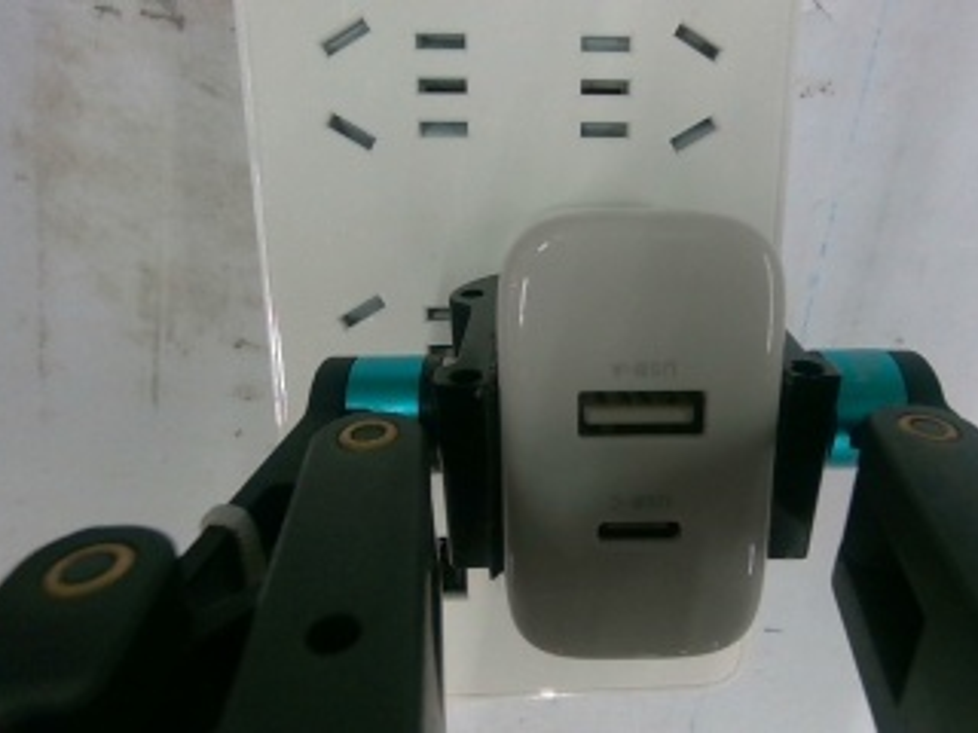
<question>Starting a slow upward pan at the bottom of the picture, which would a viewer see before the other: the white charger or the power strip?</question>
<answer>the white charger</answer>
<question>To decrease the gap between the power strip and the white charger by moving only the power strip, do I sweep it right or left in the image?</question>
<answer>right</answer>
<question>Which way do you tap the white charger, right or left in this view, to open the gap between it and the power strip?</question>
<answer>right</answer>
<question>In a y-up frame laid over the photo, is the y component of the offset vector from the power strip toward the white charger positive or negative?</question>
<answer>negative</answer>
